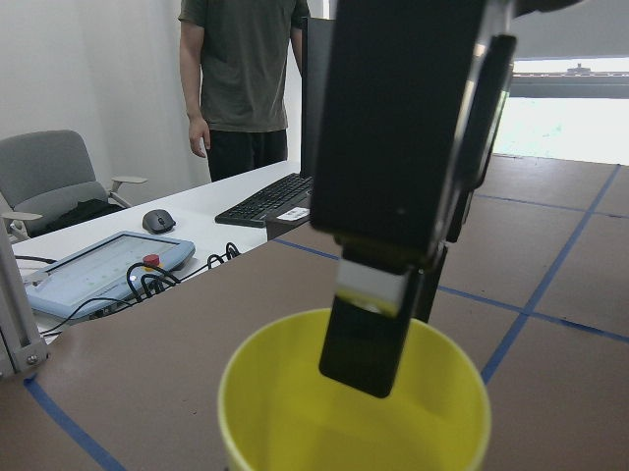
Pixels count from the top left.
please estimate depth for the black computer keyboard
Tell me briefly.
Seen from the camera, the black computer keyboard lies at a depth of 1154 mm.
